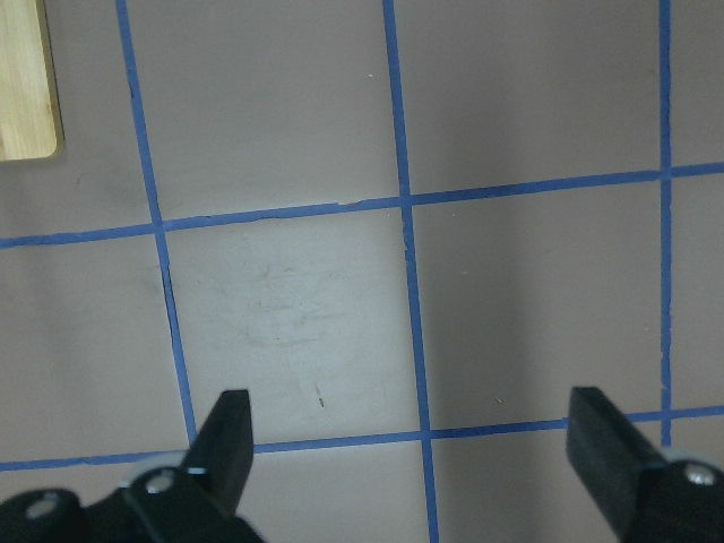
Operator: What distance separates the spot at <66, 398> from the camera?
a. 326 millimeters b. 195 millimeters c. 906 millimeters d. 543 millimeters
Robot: d. 543 millimeters
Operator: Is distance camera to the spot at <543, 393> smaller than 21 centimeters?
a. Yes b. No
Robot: b. No
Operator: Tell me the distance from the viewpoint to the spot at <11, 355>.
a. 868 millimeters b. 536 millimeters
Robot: b. 536 millimeters
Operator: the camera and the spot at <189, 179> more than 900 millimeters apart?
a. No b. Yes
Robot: a. No
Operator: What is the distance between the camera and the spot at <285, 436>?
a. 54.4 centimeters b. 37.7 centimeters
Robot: a. 54.4 centimeters
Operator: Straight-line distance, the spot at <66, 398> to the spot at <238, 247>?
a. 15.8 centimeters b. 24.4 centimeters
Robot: b. 24.4 centimeters
